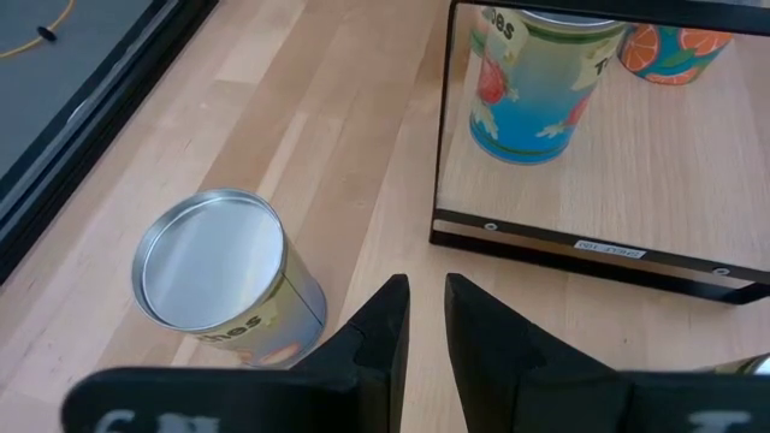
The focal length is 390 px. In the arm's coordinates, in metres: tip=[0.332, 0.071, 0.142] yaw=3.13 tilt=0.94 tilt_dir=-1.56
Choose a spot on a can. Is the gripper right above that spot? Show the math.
Can: pixel (225, 286)
Spot straight below the gripper: (413, 389)
Offset right in the picture ~ -0.082 m
Offset up in the picture ~ 0.024 m
Picture right, in the arm's axes = (cos(yaw), sin(yaw)) = (cos(3.13), sin(3.13)) = (-1.000, 0.012)
Picture up, in the arm's axes = (-sin(yaw), cos(yaw)) = (-0.012, -1.000)
Move = offset right * picture right + offset up * picture up = -0.082 * (-1.000, 0.012) + 0.024 * (-0.012, -1.000) = (0.082, -0.025) m
New position = tip + move = (0.332, 0.071) + (0.082, -0.025) = (0.414, 0.046) m
Length of the move = sqrt(0.082**2 + (-0.025)**2) = 0.086 m
Lined up (within 0.02 m)? 0.086 >= 0.02, so no
